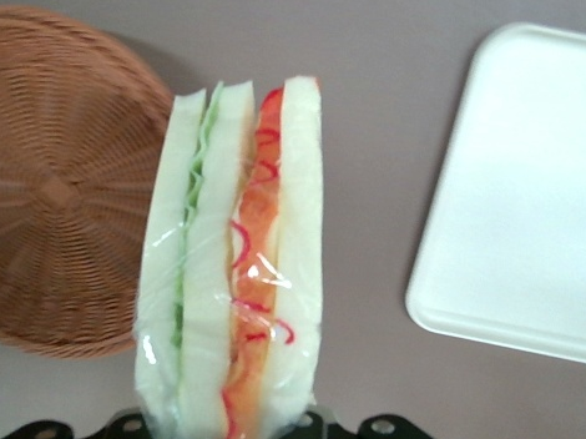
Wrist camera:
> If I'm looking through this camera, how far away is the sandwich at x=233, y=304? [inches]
4.6 in
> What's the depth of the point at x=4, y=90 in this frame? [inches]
15.8 in
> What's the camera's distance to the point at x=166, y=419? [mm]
108 mm
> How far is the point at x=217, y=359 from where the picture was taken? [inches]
4.4 in
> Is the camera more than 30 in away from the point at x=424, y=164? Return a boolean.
false
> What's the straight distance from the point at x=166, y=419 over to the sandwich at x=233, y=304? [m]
0.030 m
